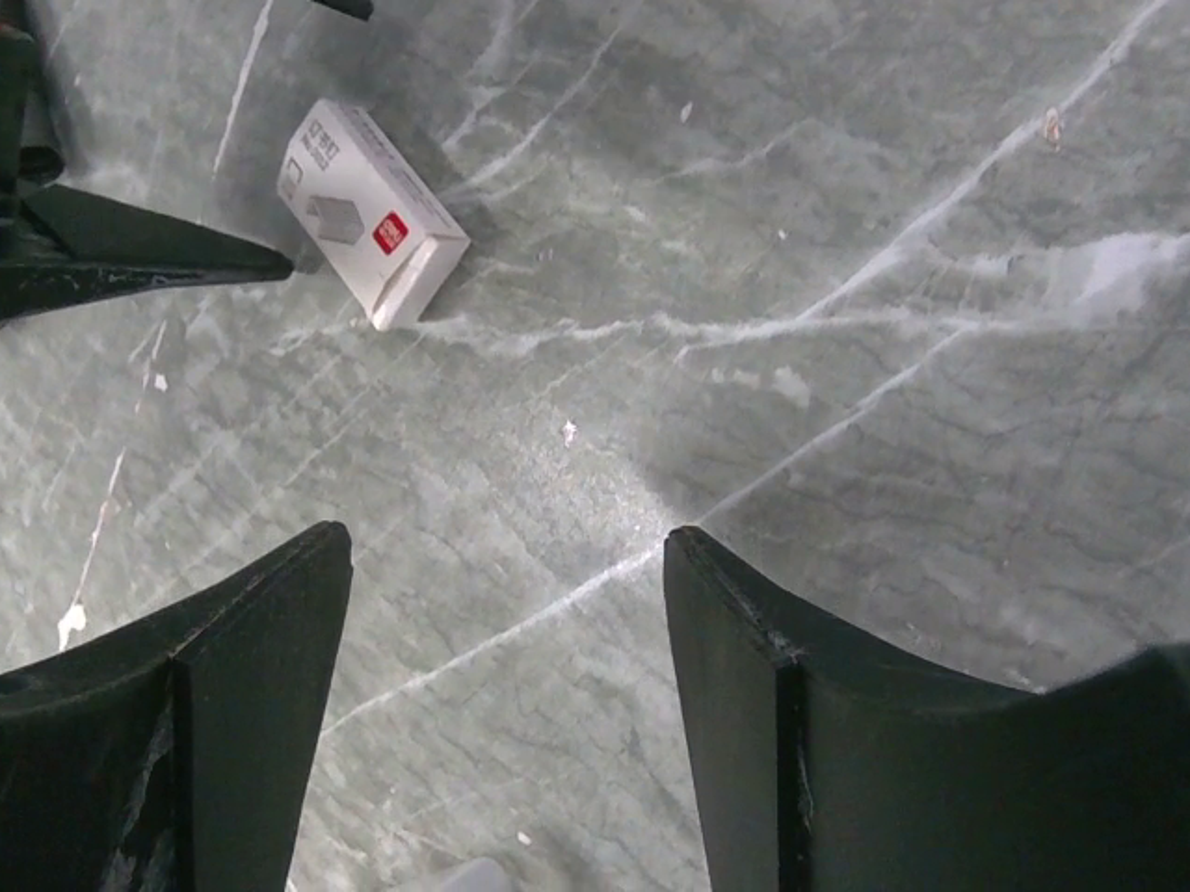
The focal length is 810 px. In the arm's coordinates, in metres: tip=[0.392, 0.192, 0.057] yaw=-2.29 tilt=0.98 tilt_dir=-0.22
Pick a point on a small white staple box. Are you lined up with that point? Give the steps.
Small white staple box: pixel (393, 242)
Where the gripper would land if it went straight down: (629, 515)
Offset right in the image ≈ -0.054 m
Offset up in the image ≈ 0.065 m
Image right, in the arm's axes = (cos(yaw), sin(yaw)) = (cos(-2.29), sin(-2.29)) = (-0.659, -0.752)
Image up, in the arm's axes = (-sin(yaw), cos(yaw)) = (0.752, -0.659)
Move = offset right * image right + offset up * image up = -0.054 * (-0.659, -0.752) + 0.065 * (0.752, -0.659) = (0.084, -0.002) m
Target = tip + move = (0.392, 0.192) + (0.084, -0.002) = (0.476, 0.190) m
Length of the move = sqrt(0.084^2 + (-0.002)^2) = 0.084 m
Lined up (within 0.02 m)? 0.084 >= 0.02, so no
